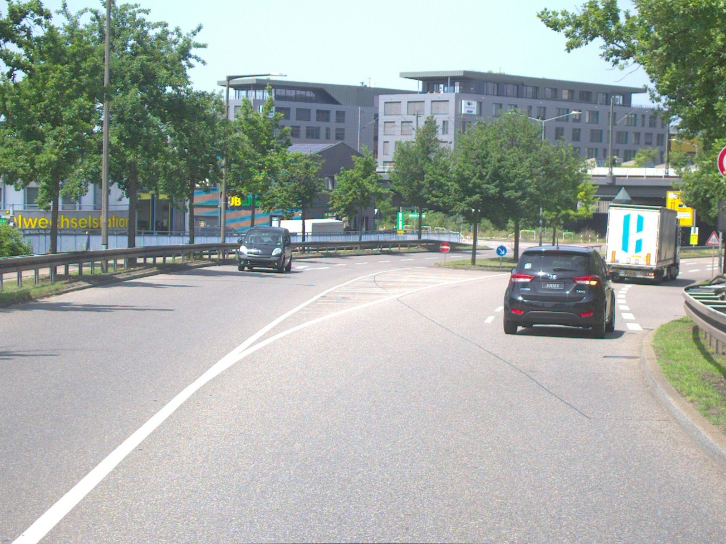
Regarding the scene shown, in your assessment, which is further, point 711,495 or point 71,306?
point 71,306

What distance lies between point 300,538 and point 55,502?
1.69 m

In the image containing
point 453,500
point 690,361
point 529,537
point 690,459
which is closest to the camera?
point 529,537

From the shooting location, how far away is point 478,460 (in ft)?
36.6

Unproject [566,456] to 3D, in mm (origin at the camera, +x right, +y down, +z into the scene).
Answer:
(1502, 1351, 11492)

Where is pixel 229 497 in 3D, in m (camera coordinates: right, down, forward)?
(-0.80, 1.34, 9.31)

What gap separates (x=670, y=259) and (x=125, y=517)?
2773 inches

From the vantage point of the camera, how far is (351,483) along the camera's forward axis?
985cm

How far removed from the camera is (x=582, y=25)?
28.4 metres

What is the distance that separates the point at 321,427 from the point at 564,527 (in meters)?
4.36

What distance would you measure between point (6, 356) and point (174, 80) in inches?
1360

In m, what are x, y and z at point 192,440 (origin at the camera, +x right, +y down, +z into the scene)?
(-1.28, 1.26, 11.69)

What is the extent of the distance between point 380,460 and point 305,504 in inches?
82.0

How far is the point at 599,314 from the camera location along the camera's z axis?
26157 millimetres

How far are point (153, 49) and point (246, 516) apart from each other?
45.9m

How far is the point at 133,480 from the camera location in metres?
9.74

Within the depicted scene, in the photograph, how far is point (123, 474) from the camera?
9.96m

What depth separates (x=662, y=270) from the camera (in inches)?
3043

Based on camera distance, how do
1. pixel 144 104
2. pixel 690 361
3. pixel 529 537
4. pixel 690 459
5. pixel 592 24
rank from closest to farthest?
1. pixel 529 537
2. pixel 690 459
3. pixel 690 361
4. pixel 592 24
5. pixel 144 104

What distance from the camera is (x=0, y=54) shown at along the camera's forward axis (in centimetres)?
2800

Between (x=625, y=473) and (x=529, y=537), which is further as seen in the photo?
(x=625, y=473)

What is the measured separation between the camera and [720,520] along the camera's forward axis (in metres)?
8.86

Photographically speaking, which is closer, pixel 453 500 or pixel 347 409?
pixel 453 500
